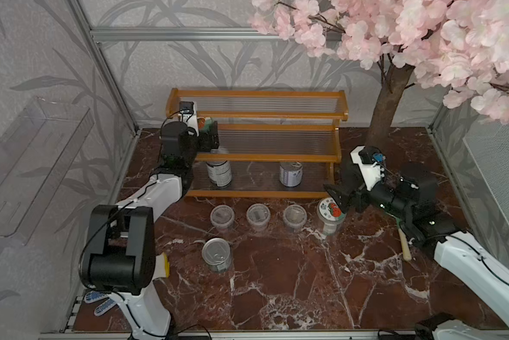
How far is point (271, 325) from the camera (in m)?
0.795
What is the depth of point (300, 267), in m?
0.888
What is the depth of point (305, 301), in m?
0.830
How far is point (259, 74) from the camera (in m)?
1.098
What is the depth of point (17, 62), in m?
0.717
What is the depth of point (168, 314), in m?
0.664
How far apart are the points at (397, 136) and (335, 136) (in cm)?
37.8
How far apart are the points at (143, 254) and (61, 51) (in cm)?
68.4
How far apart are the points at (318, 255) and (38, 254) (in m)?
0.722
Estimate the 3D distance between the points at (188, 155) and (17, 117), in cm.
37.9
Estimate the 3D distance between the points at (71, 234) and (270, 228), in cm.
57.1
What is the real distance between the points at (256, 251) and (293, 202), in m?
0.201
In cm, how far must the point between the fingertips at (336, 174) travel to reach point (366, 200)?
10.6
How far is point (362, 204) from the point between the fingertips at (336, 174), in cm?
10.8
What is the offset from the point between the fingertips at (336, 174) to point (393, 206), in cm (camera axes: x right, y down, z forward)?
9.2, 6.0, -12.0
